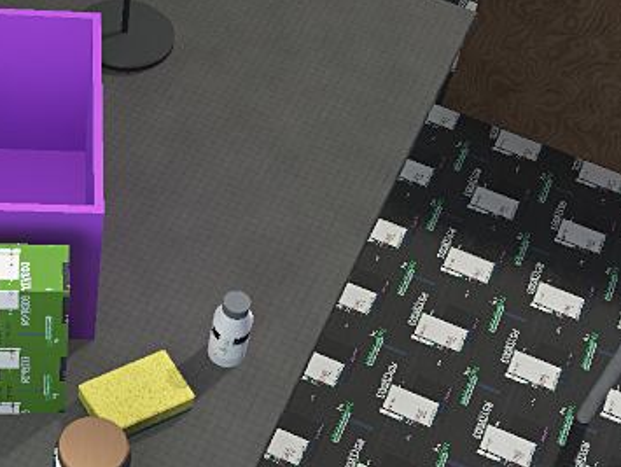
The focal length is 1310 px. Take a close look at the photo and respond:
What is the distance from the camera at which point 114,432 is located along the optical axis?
4.238 ft

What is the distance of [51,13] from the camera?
1491mm

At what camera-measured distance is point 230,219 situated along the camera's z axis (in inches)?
64.21

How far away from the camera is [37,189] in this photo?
5.264ft

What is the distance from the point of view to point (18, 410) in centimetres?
139.2

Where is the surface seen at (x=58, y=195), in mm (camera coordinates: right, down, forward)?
(-310, -48, 1605)

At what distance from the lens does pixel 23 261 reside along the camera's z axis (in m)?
1.258

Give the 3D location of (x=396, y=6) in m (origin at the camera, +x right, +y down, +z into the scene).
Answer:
(0.121, -0.326, 1.948)

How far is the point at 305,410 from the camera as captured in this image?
241.7 centimetres

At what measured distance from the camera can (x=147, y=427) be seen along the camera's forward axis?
4.627 feet

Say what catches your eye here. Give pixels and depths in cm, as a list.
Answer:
- bottle (231, 329): 143.5 cm
